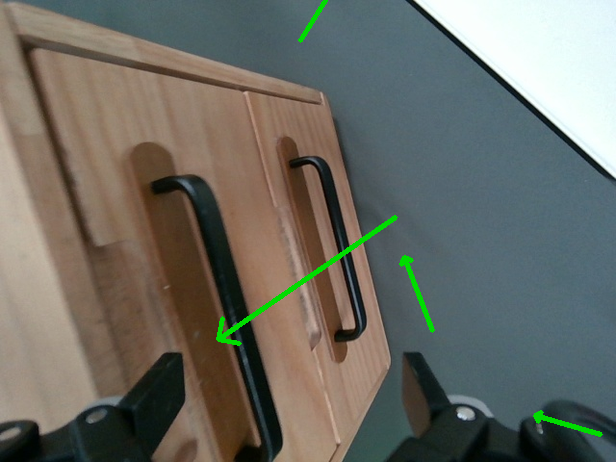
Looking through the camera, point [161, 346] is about 17 cm away.
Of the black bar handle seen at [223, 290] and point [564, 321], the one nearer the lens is the black bar handle seen at [223, 290].
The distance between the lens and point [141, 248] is 17 cm.
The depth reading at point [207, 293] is 21 cm.
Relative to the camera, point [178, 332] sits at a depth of 18 cm.
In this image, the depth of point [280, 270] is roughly 28 cm.
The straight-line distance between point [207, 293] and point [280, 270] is 8 cm.
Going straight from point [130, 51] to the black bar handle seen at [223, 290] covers 13 cm.
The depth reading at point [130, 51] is 19 cm.
